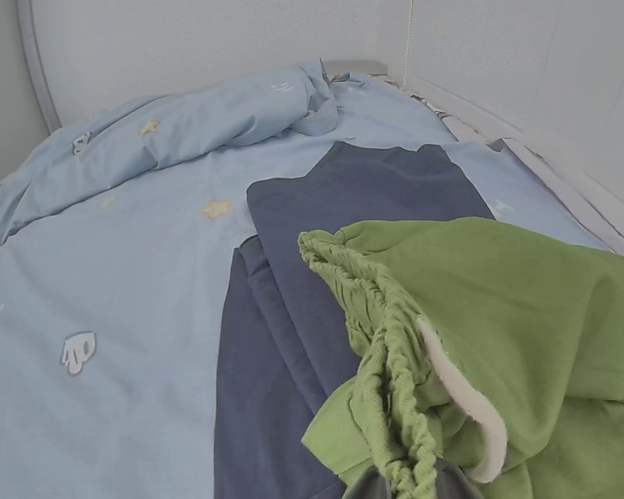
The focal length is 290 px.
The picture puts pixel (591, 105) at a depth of 238 mm.
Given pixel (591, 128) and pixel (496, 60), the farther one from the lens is pixel (496, 60).
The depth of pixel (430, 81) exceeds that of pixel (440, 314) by 538 mm.
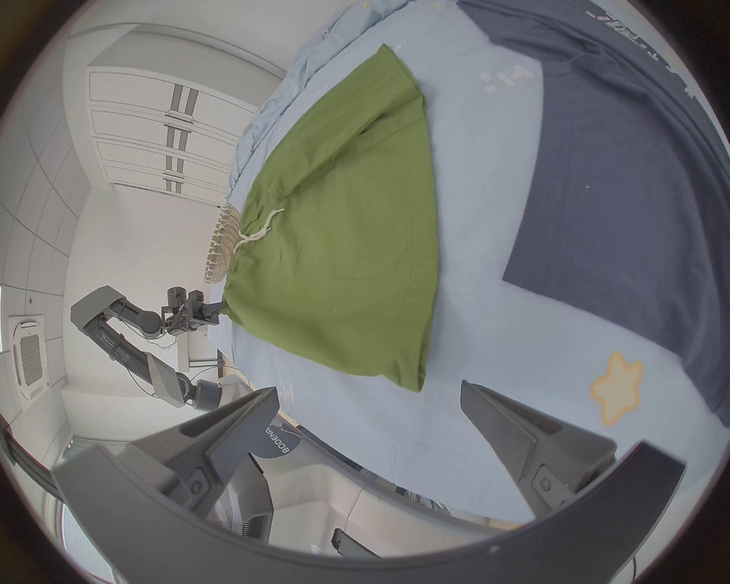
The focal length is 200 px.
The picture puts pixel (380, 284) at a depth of 155 mm.
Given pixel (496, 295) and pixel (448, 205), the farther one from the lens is pixel (448, 205).
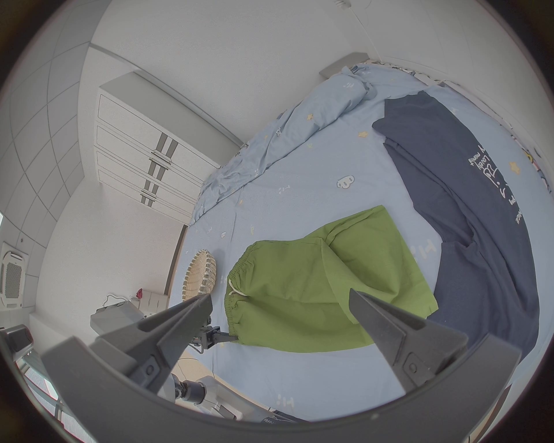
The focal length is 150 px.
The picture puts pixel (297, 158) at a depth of 578 mm.
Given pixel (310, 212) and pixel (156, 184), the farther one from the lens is pixel (156, 184).
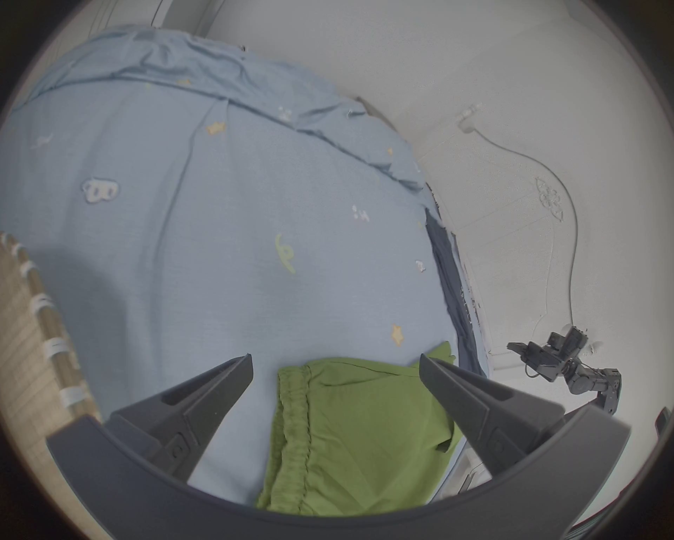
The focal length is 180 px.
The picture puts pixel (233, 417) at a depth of 118 mm.
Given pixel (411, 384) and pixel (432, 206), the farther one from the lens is pixel (432, 206).
